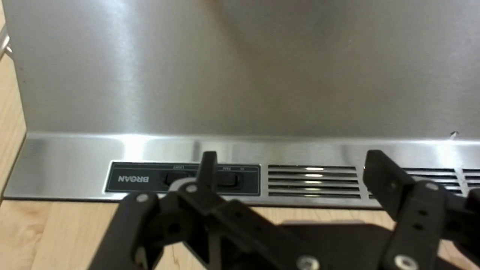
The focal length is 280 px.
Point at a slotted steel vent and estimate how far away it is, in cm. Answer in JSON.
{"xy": [295, 181], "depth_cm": 25.4}
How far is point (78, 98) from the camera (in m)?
0.247
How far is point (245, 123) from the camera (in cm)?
25.8
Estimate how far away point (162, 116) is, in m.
0.259
